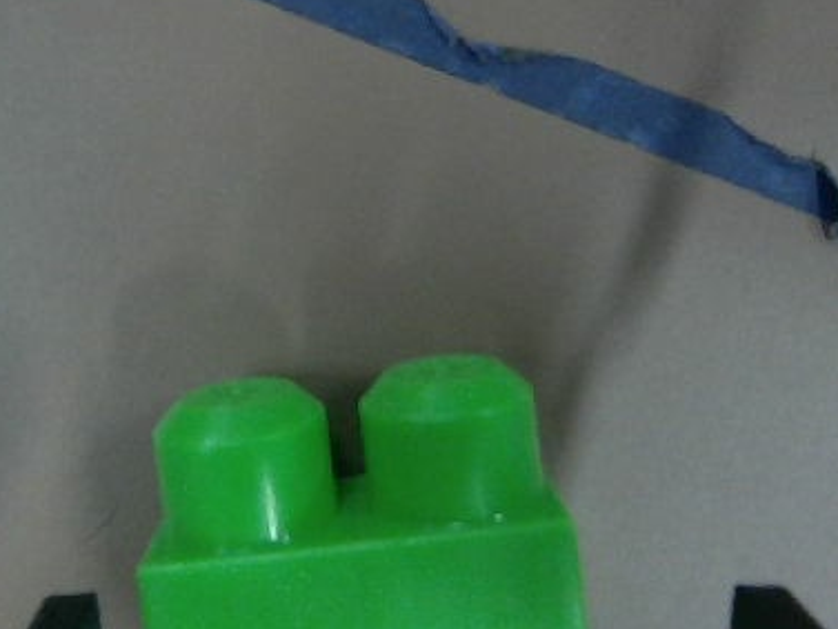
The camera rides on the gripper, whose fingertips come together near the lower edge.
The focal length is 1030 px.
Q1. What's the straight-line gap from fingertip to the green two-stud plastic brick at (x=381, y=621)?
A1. 0.7 inches

